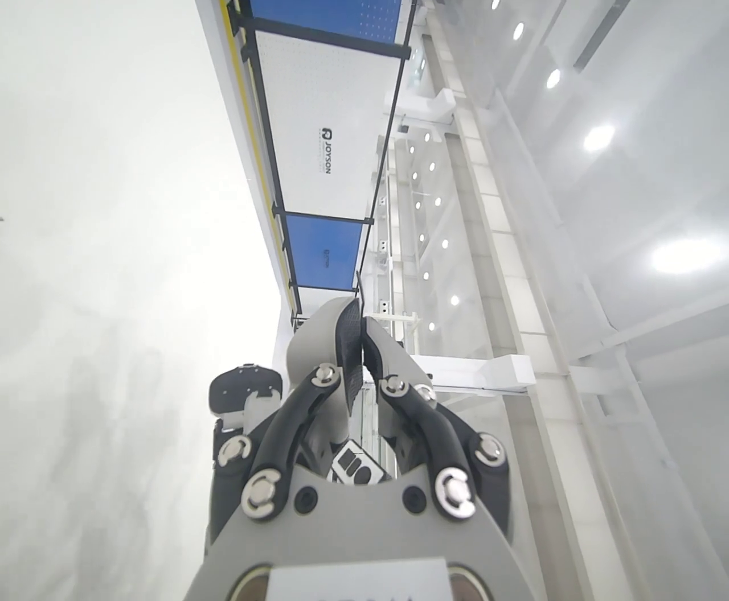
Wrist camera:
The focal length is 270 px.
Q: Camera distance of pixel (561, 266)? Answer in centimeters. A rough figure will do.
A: Its depth is about 279cm.
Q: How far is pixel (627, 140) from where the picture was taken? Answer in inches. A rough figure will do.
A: It's about 86in away.
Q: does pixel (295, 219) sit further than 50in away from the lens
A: Yes.
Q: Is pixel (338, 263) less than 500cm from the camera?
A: Yes.
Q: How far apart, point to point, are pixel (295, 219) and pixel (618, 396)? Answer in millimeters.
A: Just about 3191mm.
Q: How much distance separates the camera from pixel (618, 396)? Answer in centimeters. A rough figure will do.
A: It's about 212cm away.
